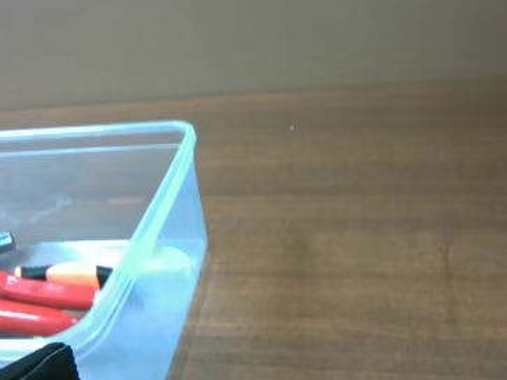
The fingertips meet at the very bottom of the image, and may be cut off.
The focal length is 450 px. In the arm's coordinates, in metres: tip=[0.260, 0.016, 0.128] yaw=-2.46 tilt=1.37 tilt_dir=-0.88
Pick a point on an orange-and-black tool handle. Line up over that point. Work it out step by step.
Orange-and-black tool handle: at (9, 316)
Going straight down, the gripper lands: below the picture
Gap right in the picture ≈ -0.182 m
Gap up in the picture ≈ 0.119 m
Picture right, in the arm's axes = (cos(yaw), sin(yaw)) = (cos(-2.46), sin(-2.46)) = (-0.777, -0.630)
Picture up, in the arm's axes = (-sin(yaw), cos(yaw)) = (0.630, -0.777)
Move = gap right × picture right + gap up × picture up = -0.182 × (-0.777, -0.630) + 0.119 × (0.630, -0.777) = (0.216, 0.022) m
Goal = tip + move = (0.260, 0.016) + (0.216, 0.022) = (0.476, 0.038) m
Distance to move = √(0.216² + 0.022²) = 0.217 m
Lined up before moving (within 0.02 m)? 0.217 ≥ 0.02, so no
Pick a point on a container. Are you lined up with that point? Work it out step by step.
Container: at (88, 189)
Going straight down, the gripper lands: below the picture
Gap right in the picture ≈ -0.169 m
Gap up in the picture ≈ 0.227 m
Picture right, in the arm's axes = (cos(yaw), sin(yaw)) = (cos(-2.46), sin(-2.46)) = (-0.777, -0.630)
Picture up, in the arm's axes = (-sin(yaw), cos(yaw)) = (0.630, -0.777)
Move = gap right × picture right + gap up × picture up = -0.169 × (-0.777, -0.630) + 0.227 × (0.630, -0.777) = (0.274, -0.070) m
Goal = tip + move = (0.260, 0.016) + (0.274, -0.070) = (0.534, -0.054) m
Distance to move = √(0.274² + (-0.070)²) = 0.283 m
Lined up (within 0.02 m)? 0.283 ≥ 0.02, so no
